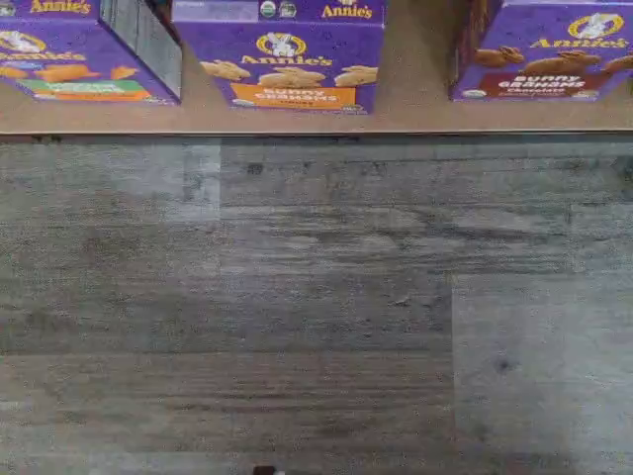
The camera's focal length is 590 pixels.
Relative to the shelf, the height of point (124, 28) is fifteen centimetres.
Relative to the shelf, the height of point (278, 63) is fourteen centimetres.
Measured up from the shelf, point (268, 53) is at sixteen centimetres.
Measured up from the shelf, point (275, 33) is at nineteen centimetres.
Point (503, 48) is thirteen centimetres above the shelf.
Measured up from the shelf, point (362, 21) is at twenty centimetres.
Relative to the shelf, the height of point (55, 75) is ten centimetres.
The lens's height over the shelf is fifty-eight centimetres.
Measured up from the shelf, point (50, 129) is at zero centimetres.
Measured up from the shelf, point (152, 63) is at nine centimetres.
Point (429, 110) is zero centimetres above the shelf.
